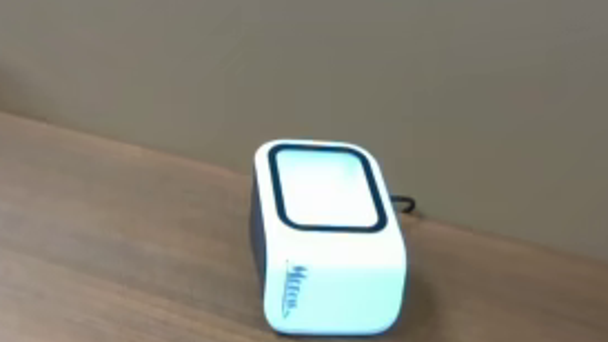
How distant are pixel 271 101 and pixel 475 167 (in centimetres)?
18.8

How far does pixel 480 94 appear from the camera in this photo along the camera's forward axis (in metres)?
0.60

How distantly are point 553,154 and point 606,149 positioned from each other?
0.04 m

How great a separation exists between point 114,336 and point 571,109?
387 mm

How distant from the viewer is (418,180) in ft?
2.10

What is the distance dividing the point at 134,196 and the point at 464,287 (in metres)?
0.28

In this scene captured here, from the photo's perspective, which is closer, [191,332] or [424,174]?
[191,332]

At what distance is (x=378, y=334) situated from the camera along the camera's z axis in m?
0.47

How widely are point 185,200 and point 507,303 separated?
0.885 feet

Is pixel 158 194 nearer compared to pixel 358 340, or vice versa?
pixel 358 340

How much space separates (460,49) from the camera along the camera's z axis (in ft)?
1.94

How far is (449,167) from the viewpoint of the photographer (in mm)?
626

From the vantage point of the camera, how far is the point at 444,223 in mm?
638

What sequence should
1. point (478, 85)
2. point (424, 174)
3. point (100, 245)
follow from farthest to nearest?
point (424, 174), point (478, 85), point (100, 245)

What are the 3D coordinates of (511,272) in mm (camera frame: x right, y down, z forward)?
(161, 79, 571)

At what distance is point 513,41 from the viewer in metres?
0.58

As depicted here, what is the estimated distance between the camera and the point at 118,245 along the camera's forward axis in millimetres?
525

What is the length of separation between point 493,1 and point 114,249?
345 millimetres

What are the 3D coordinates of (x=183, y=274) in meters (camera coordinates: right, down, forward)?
(-0.086, 0.073, 0.500)

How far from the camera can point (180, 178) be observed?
0.65 metres

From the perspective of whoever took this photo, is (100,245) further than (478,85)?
No

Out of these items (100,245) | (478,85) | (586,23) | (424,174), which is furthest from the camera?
(424,174)

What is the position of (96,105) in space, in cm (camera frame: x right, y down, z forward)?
(-21.1, -6.6, 72.1)
